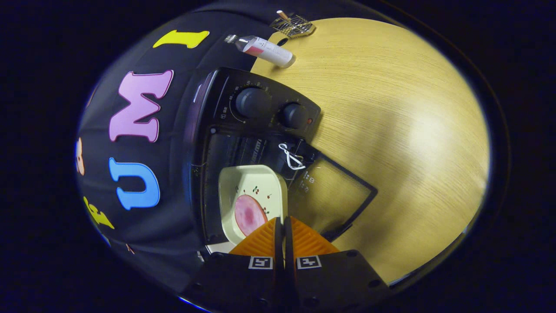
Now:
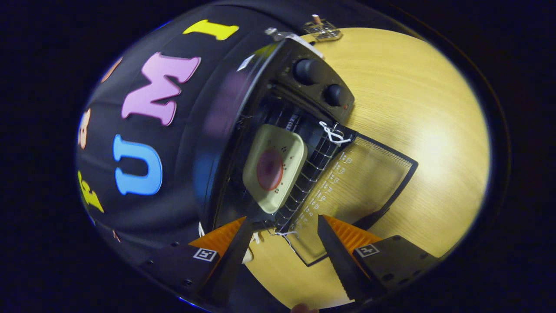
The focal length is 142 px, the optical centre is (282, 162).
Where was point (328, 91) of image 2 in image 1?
[282, 114]
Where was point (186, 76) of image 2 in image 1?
[163, 91]
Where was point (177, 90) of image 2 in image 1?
[156, 107]
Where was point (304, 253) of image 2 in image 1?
hidden
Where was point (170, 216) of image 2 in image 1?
[172, 224]
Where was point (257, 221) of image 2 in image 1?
hidden
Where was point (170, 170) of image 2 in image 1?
[166, 182]
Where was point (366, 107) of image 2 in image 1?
[335, 116]
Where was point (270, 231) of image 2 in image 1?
hidden
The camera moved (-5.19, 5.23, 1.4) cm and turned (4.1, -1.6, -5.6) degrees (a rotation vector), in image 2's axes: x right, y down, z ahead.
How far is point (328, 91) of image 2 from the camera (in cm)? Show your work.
Same point in image 1: (282, 114)
Lens distortion: too large to triangulate
Estimated depth ~ 16.0 cm
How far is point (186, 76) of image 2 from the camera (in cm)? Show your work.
Same point in image 1: (163, 91)
Lens distortion: too large to triangulate
Estimated depth ~ 38.6 cm
